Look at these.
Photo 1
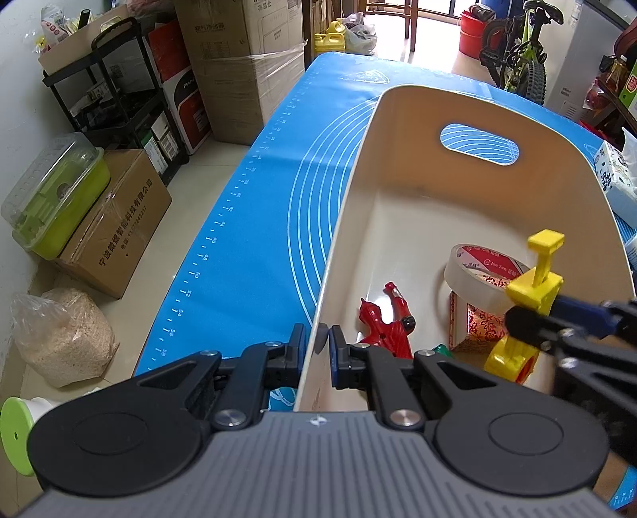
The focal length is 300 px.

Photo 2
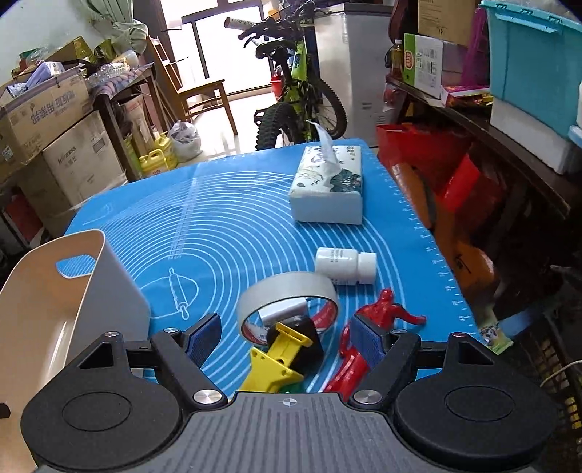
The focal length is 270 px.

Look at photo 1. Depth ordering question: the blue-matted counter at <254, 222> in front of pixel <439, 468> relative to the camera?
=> No.
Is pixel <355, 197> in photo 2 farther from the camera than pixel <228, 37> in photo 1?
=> No.
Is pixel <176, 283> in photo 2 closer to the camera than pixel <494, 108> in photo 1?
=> No.
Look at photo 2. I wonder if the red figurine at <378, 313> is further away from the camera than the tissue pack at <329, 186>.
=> No.
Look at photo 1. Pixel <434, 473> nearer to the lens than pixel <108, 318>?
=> Yes.
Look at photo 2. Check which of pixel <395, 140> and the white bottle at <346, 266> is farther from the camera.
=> Pixel <395, 140>.
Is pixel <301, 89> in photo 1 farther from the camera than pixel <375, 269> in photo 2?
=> Yes.
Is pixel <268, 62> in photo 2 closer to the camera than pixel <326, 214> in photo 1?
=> No.
